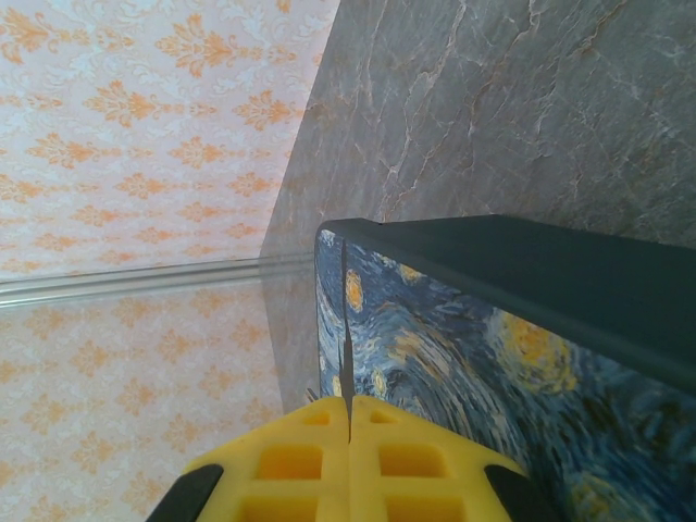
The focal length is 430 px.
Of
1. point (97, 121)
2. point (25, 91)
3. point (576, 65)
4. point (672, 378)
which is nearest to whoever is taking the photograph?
point (672, 378)

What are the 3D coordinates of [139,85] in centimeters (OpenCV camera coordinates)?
(-17.7, -14.4, 35.2)

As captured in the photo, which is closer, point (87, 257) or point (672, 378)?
point (672, 378)

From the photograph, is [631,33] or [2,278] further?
[2,278]

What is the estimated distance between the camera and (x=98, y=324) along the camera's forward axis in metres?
0.697

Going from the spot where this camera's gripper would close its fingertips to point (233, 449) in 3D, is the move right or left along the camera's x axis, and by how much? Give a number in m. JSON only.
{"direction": "left", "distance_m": 0.020}

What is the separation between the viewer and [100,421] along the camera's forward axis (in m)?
0.650

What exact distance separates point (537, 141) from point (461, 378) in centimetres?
10.3

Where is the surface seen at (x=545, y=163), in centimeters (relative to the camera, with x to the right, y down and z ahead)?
(6.8, -3.3, 15.0)

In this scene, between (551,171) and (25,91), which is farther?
(25,91)

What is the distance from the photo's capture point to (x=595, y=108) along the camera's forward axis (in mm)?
130

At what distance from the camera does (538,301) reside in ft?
0.230

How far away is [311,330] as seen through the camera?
1.525ft

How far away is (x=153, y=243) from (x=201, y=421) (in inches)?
11.82

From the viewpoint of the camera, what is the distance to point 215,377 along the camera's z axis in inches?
28.51

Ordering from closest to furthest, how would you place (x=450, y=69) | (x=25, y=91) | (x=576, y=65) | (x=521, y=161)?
(x=576, y=65) → (x=521, y=161) → (x=450, y=69) → (x=25, y=91)

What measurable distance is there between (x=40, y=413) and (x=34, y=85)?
52.3 cm

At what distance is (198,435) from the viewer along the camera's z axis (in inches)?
26.96

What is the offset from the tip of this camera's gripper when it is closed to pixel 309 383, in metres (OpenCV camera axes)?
(-0.050, 0.111, 0.400)

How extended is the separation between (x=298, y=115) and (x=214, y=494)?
41.3cm

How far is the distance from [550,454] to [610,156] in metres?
0.098

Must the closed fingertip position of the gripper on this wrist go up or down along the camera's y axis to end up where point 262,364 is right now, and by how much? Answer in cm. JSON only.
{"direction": "down", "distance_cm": 15.6}

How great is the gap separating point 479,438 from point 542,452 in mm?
16

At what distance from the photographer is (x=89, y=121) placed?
0.378 m

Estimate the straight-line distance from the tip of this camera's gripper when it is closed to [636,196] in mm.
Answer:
101

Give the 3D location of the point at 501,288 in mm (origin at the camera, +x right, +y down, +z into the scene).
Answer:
(27, 6, 78)

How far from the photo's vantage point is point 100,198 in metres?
0.500
